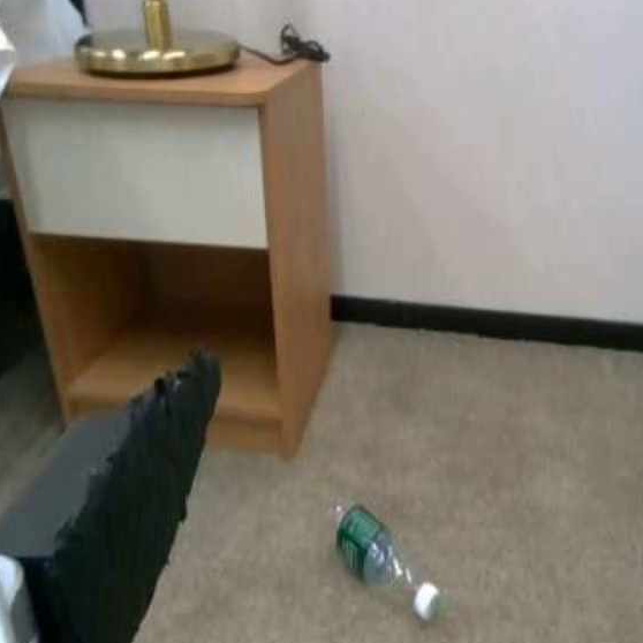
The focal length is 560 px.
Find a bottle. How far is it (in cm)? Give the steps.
Pixel: (381, 545)
Edges: (360, 581), (398, 550)
Span in the image = √((398 - 360)² + (581 - 550)²) = 49 px
True span ≈ 6.0 cm
Depth = focal length × true span / span in the image = 560 × 6.0 / 49 = 68.6 cm
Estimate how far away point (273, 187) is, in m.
0.748
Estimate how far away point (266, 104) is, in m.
0.709
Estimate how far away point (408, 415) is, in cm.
100.6
